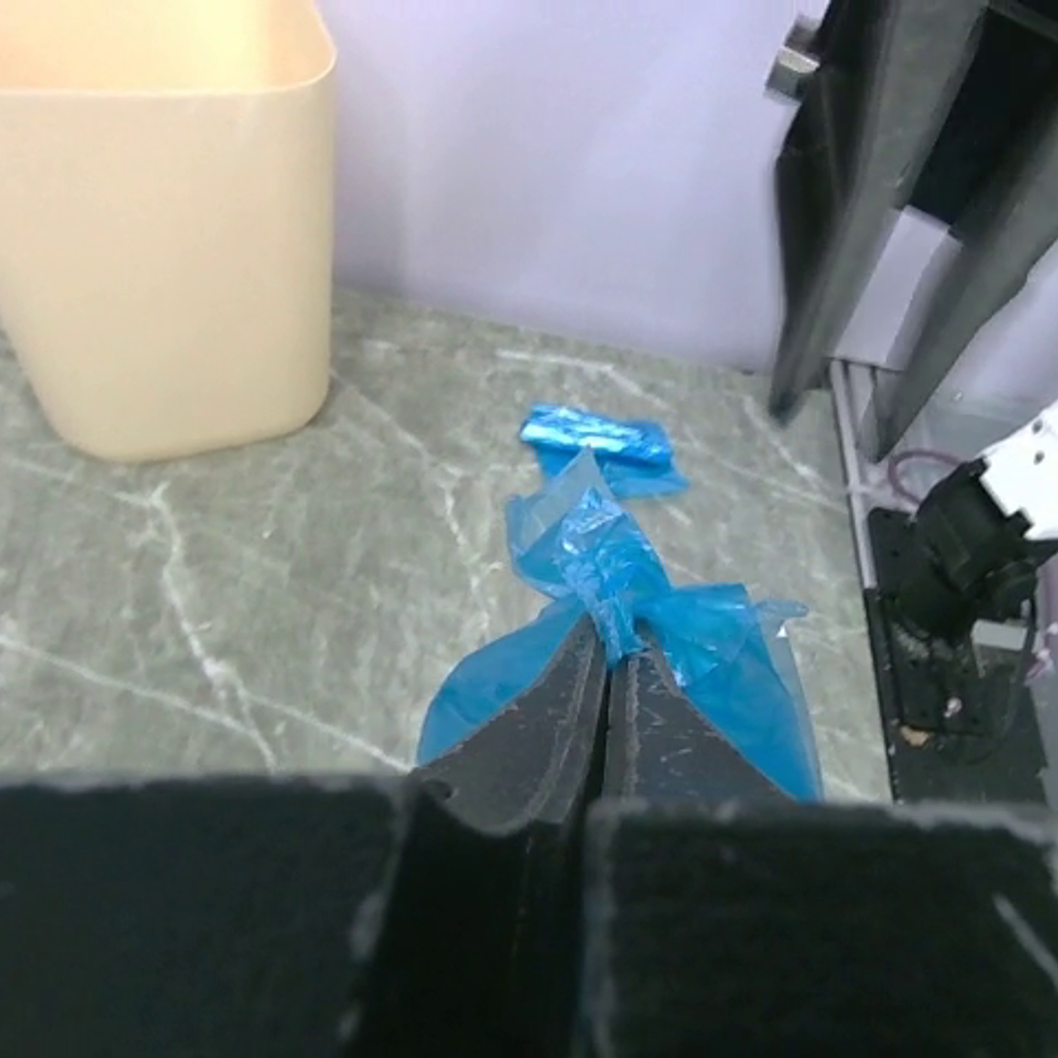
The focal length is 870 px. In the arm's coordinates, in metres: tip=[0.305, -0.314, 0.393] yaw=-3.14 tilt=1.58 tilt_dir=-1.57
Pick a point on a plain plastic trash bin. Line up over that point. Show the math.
Plain plastic trash bin: at (144, 142)
Spot straight below the gripper: (485, 1035)
Offset right in the image ≈ -0.224 m
Offset up in the image ≈ 0.322 m
Image right, in the arm's axes = (cos(yaw), sin(yaw)) = (cos(-3.14), sin(-3.14)) = (-1.000, -0.002)
Image up, in the arm's axes = (-sin(yaw), cos(yaw)) = (0.002, -1.000)
Move = offset right * image right + offset up * image up = -0.224 * (-1.000, -0.002) + 0.322 * (0.002, -1.000) = (0.225, -0.322) m
Target = tip + move = (0.305, -0.314) + (0.225, -0.322) = (0.530, -0.636) m
Distance to move = sqrt(0.225^2 + (-0.322)^2) = 0.393 m
Lined up before the move (within 0.02 m)? 0.393 >= 0.02, so no
